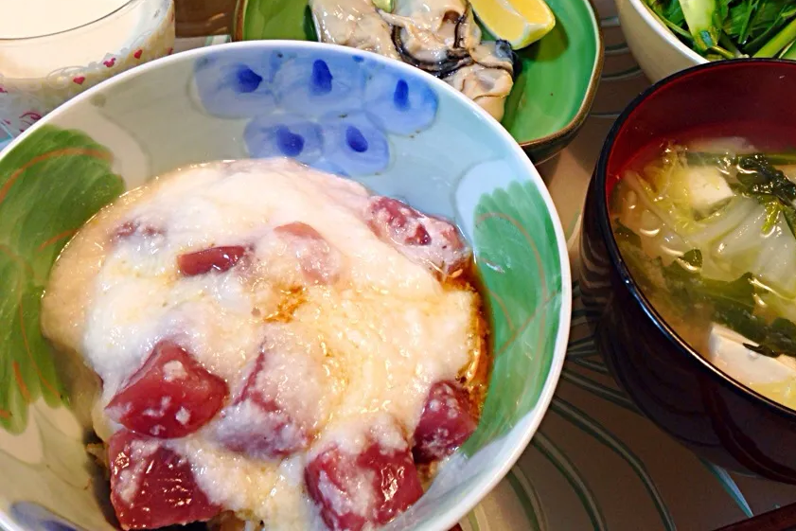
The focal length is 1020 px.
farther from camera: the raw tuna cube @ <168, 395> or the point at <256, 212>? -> point at <256, 212>
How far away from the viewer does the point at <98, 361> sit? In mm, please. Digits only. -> 244
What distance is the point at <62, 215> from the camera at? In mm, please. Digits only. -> 254
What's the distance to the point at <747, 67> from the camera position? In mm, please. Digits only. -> 288
